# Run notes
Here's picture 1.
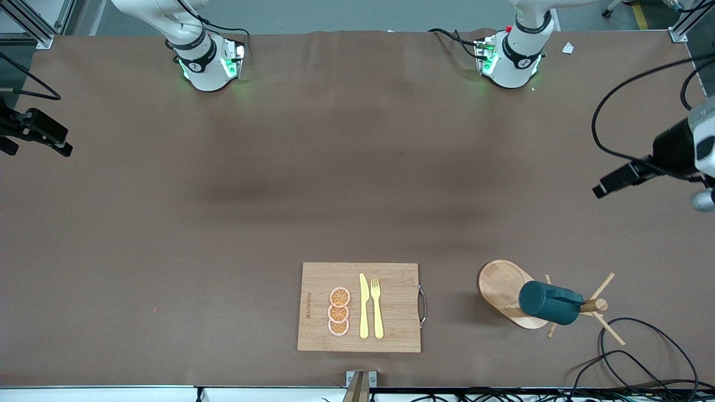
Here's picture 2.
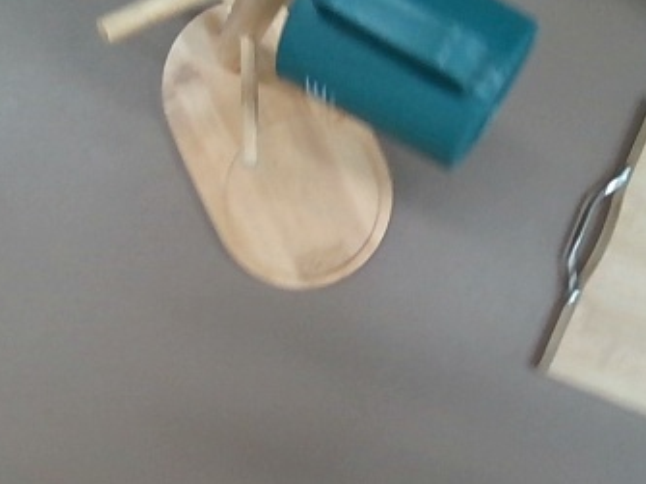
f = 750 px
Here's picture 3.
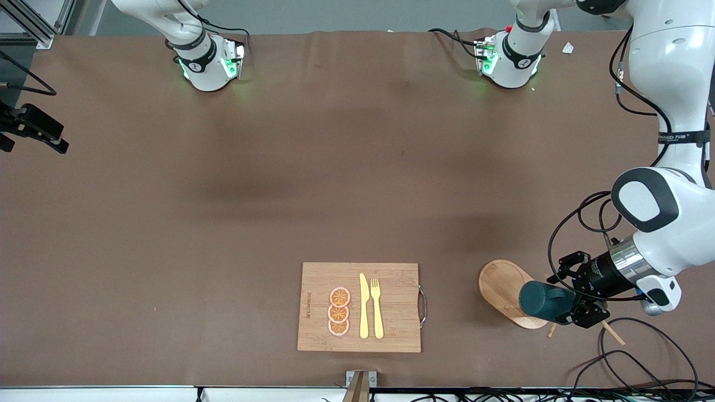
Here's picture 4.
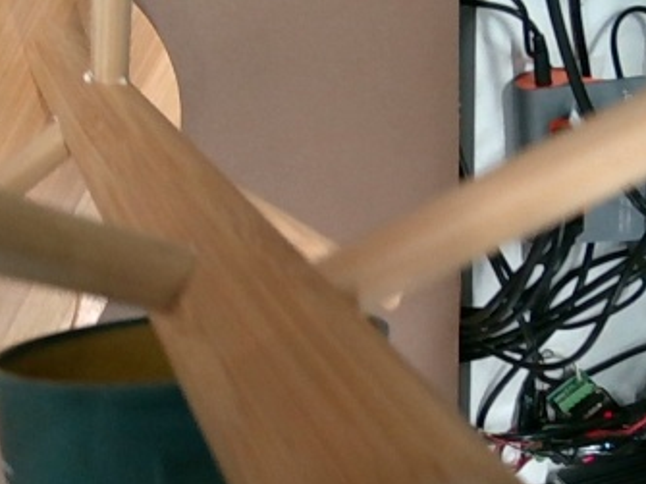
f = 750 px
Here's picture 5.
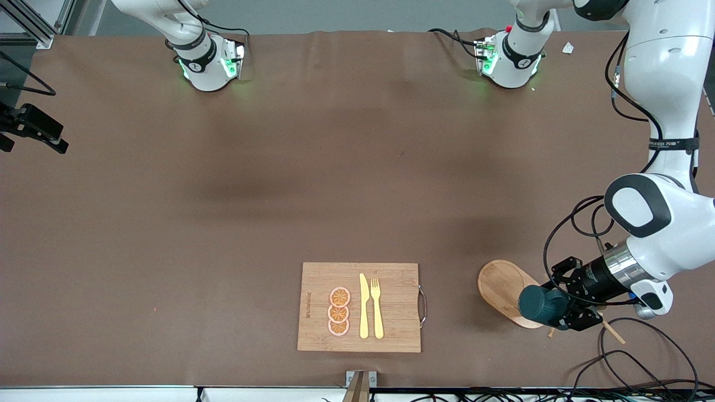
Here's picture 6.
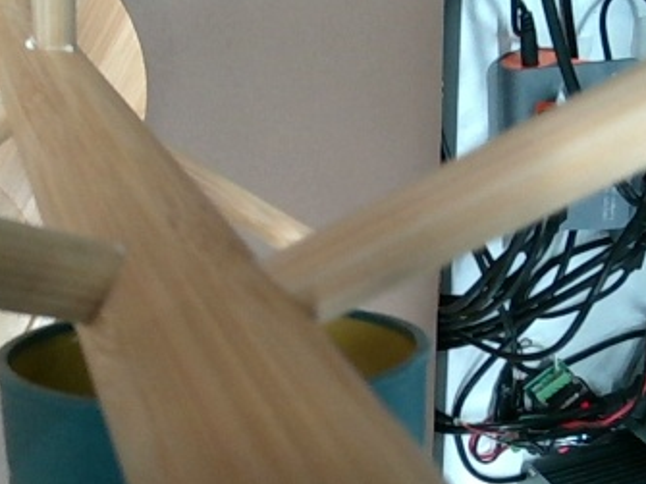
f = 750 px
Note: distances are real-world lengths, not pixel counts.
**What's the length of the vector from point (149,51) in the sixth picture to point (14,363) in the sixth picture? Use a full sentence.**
The vector from point (149,51) in the sixth picture to point (14,363) in the sixth picture has a length of 8.3 inches.

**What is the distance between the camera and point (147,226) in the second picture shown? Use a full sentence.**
The camera is separated from point (147,226) in the second picture shown by 21.7 inches.

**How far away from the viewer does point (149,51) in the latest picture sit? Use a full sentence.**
The photo places point (149,51) in the latest picture at a depth of 12.2 inches.

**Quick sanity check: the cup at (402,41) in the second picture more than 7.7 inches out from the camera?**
yes

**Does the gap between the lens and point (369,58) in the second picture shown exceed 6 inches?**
yes

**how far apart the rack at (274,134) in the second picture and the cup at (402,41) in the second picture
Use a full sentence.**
The segment joining the rack at (274,134) in the second picture and the cup at (402,41) in the second picture has a length of 9.9 inches.

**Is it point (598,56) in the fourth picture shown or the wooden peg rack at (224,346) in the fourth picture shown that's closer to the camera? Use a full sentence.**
Of point (598,56) in the fourth picture shown and the wooden peg rack at (224,346) in the fourth picture shown, the shallower in depth is the wooden peg rack at (224,346) in the fourth picture shown.

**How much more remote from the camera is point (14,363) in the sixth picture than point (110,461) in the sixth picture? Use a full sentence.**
The depth gap between point (110,461) in the sixth picture and the farther point (14,363) in the sixth picture is 1.0 inches.

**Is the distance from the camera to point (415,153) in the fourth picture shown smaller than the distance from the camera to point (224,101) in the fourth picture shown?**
no

